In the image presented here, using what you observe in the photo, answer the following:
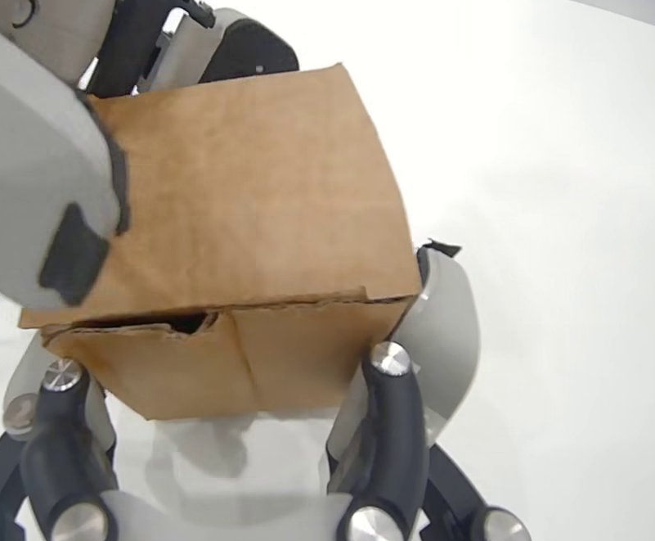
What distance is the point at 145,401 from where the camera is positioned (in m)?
0.108

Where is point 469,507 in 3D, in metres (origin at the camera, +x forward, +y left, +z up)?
(0.080, -0.026, -0.045)

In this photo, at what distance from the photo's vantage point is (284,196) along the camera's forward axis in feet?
0.292

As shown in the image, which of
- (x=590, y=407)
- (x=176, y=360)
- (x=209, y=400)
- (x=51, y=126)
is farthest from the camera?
(x=590, y=407)

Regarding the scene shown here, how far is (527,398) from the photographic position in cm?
17.2

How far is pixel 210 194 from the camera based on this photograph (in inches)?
3.46

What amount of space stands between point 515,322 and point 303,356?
124mm

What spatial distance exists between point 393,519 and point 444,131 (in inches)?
8.42

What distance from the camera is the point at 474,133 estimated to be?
23.8 centimetres

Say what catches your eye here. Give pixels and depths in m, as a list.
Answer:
- carton [257,201]: 0.088 m

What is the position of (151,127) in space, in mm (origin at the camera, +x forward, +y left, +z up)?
(99, 49, 39)

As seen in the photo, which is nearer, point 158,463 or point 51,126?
point 51,126

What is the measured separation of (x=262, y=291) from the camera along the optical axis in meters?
0.079

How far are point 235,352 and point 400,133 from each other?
18.2cm

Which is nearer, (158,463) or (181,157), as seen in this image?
(181,157)

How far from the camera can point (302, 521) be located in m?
0.062

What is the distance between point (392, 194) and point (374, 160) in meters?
0.011

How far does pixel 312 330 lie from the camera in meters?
0.088
